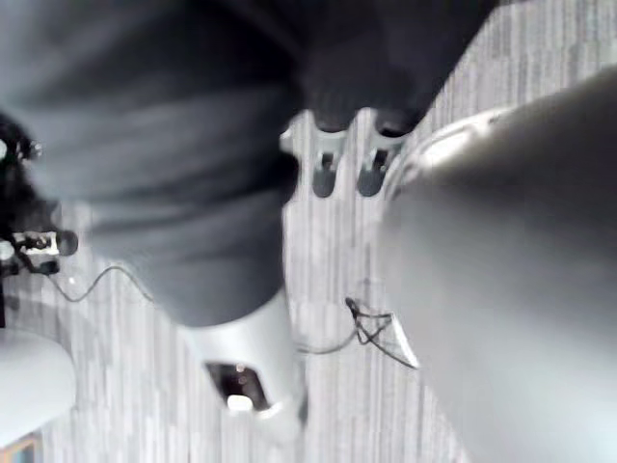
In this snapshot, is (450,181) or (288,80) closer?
(288,80)

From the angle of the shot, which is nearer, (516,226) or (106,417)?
(516,226)

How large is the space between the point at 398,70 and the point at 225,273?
79 millimetres

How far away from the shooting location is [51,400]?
102.5cm

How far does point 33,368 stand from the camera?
1.012 m

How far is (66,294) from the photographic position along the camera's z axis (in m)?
1.128

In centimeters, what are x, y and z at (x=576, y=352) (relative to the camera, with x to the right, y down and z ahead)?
(5.0, 2.1, 5.4)

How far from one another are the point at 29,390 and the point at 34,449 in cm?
61.7

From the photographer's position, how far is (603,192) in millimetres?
57

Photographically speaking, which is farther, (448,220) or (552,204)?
(448,220)

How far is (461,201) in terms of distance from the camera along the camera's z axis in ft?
0.292

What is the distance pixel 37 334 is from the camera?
4.025 ft

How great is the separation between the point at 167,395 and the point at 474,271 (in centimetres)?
105.1

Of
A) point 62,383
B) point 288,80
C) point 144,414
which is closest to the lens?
point 288,80

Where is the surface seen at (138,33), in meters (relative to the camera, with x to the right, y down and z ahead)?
(-0.019, -0.024, 0.034)

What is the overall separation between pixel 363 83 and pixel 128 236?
79mm

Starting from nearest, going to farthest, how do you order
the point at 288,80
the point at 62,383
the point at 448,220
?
1. the point at 288,80
2. the point at 448,220
3. the point at 62,383

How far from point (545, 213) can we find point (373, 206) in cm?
60.3

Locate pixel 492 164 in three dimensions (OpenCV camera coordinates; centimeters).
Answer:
(5.3, -2.1, 8.3)

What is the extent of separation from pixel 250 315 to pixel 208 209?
30 mm

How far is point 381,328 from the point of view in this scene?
61.3 centimetres

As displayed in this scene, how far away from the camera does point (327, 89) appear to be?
0.295ft

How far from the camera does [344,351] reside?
655 millimetres
